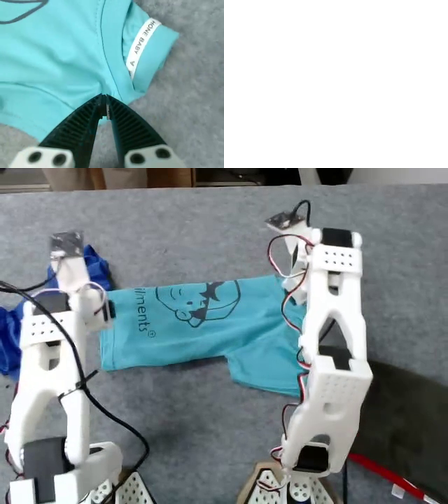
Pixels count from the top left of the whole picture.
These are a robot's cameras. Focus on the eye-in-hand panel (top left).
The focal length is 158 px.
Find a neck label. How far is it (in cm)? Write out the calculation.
Pixel: (140, 42)
Opposite edges: (128, 70), (154, 19)
Apparent size = sqrt((154 - 128)^2 + (70 - 19)^2) = 57 px
True size ≈ 4.9 cm
Depth = focal length * true size / apparent size = 158 * 4.9 / 57 = 13.6 cm
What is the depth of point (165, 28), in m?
0.129
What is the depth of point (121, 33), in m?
0.140
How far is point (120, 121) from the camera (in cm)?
10.2
